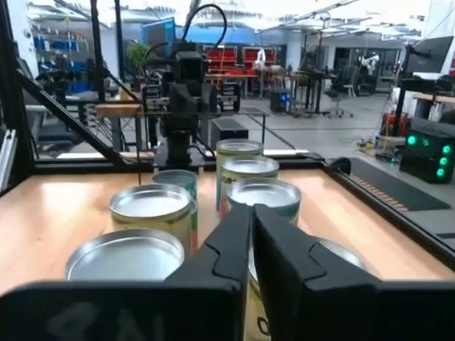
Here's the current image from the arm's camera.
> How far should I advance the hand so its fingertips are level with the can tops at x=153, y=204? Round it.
13 cm.
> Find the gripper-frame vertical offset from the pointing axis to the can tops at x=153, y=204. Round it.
Down by 6 cm.
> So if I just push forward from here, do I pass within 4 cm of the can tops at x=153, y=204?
No.
